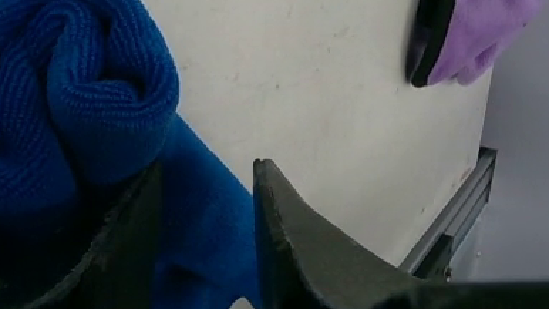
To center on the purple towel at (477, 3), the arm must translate right.
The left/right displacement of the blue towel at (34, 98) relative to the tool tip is 3.1 cm left.
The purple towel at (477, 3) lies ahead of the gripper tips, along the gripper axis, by 19.0 cm.
